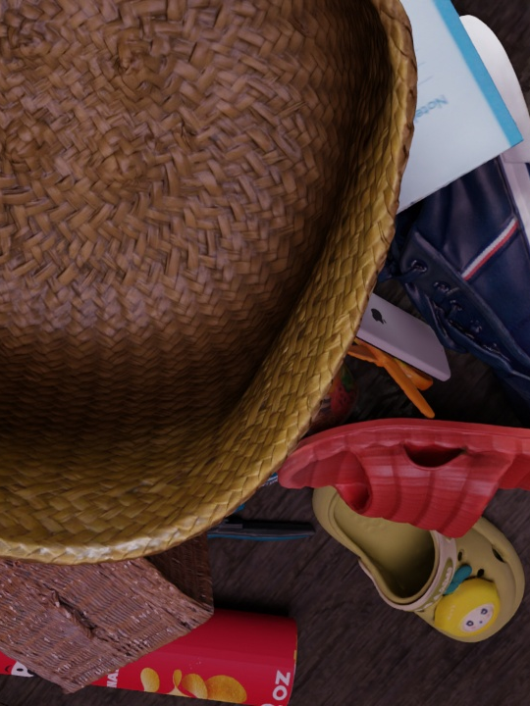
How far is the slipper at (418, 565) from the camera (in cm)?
65.7
